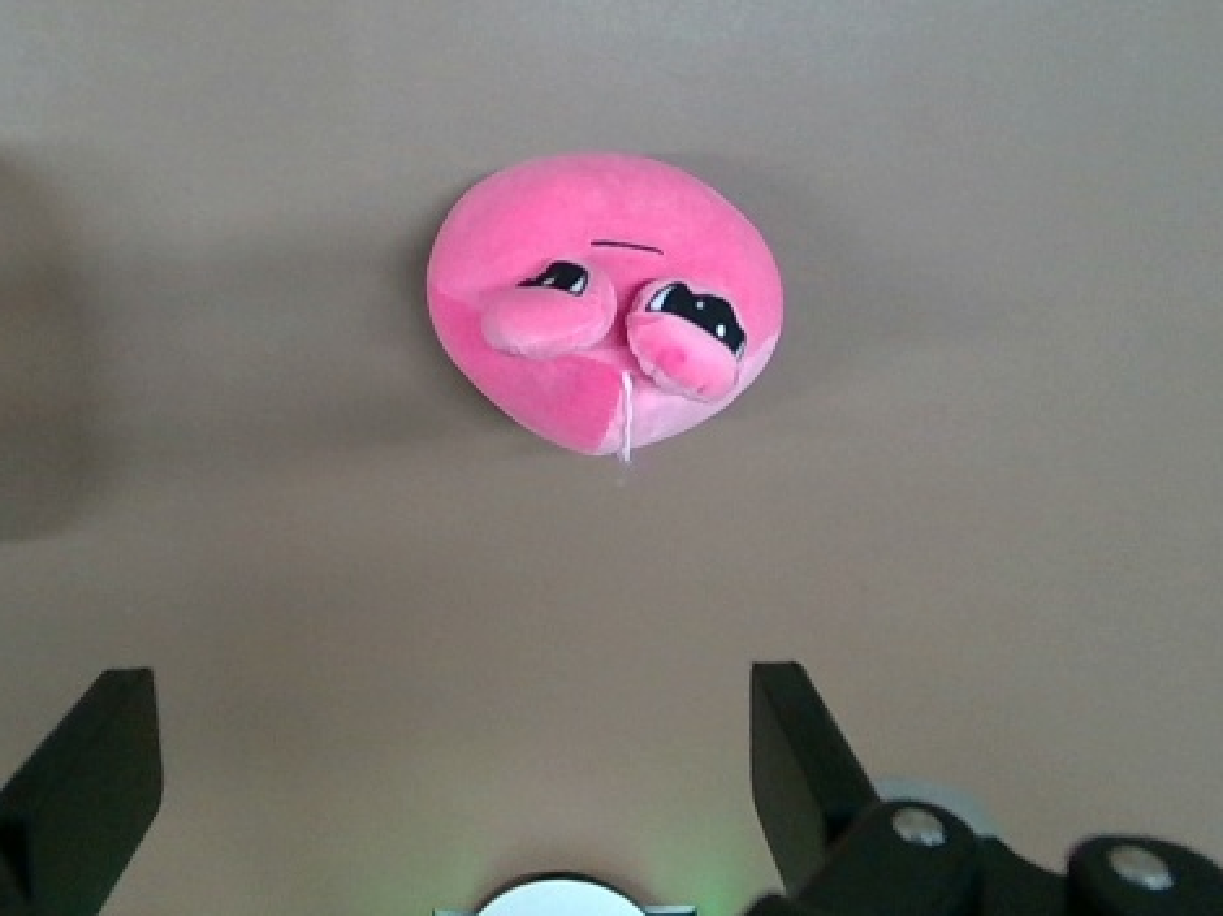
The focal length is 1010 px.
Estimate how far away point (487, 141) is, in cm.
58.9
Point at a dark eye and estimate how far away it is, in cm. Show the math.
Location: (709, 310)
Opposite edges: (658, 290), (746, 335)
Size in pixels = √((746 - 658)² + (335 - 290)²) = 99 px
True size ≈ 4.6 cm
Depth = focal length · true size / size in pixels = 1010 · 4.6 / 99 = 46.9 cm
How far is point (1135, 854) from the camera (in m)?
0.095
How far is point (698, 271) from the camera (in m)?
0.482
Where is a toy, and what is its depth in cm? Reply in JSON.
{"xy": [604, 292], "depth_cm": 44.5}
